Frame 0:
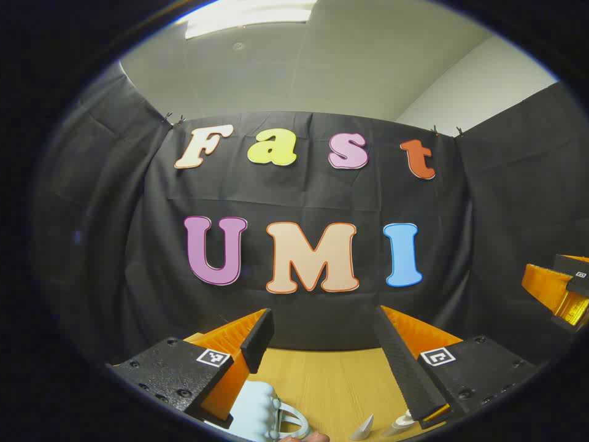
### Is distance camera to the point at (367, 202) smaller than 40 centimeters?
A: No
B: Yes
A

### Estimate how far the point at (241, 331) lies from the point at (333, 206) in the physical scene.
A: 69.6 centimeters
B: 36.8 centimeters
A

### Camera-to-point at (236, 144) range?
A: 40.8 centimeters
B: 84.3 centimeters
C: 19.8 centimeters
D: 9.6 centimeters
B

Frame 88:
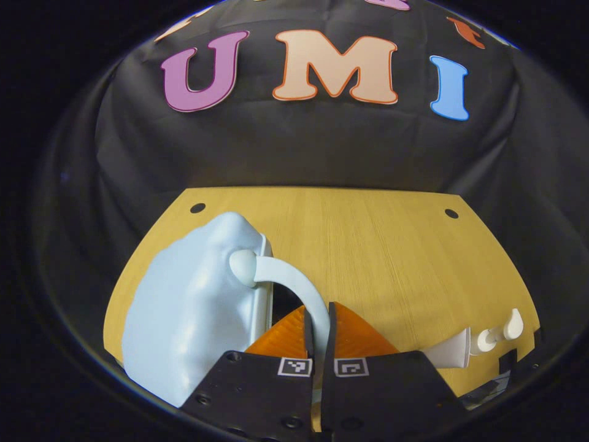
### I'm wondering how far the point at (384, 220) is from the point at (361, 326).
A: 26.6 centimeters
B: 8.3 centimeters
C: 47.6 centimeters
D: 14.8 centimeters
C

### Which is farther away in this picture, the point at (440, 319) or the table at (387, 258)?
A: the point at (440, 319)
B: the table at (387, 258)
B

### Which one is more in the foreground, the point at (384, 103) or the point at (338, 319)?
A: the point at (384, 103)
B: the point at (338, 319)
B

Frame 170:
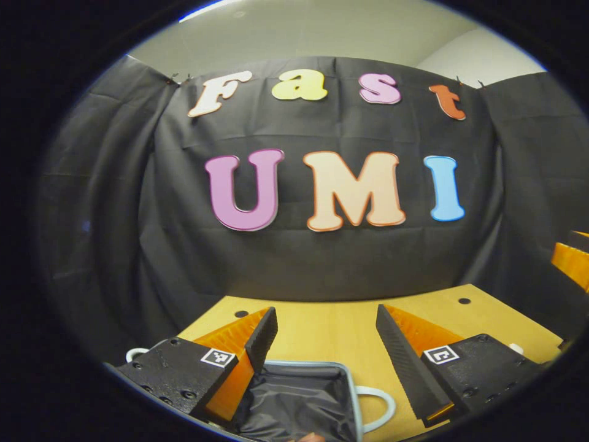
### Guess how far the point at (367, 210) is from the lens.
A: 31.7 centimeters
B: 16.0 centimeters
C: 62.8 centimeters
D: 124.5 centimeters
C

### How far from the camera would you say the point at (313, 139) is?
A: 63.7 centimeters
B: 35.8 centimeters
A

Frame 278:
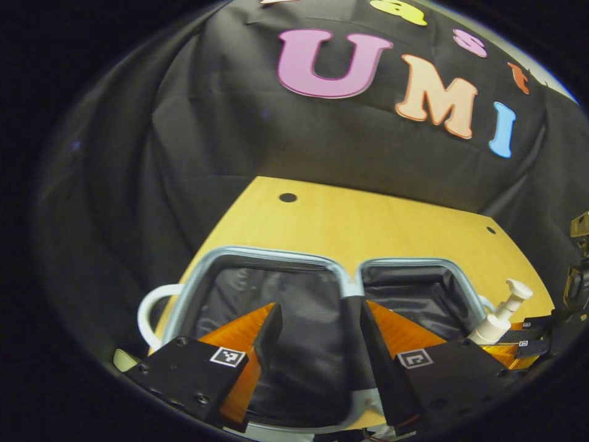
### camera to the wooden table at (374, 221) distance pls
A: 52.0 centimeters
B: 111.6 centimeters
A

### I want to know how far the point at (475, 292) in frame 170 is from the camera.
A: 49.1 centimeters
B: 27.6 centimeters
A

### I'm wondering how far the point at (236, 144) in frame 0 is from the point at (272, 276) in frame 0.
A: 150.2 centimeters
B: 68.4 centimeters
B

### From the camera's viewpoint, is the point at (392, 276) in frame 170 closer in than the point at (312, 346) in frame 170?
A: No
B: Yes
A

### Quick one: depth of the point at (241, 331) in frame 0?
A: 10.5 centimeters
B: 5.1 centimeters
A

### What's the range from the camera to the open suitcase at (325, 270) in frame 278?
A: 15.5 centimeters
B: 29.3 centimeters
B

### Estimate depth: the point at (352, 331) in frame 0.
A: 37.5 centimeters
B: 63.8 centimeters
B

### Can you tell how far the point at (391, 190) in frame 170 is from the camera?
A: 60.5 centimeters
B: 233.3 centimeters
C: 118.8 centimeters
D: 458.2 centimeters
A

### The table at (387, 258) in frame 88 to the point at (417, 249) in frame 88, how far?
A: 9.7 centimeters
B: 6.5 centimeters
A

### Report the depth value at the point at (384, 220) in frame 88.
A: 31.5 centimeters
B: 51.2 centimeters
B

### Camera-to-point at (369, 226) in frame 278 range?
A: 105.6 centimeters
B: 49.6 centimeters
B

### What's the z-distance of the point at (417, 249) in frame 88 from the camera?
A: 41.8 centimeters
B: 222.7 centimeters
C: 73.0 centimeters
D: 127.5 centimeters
A

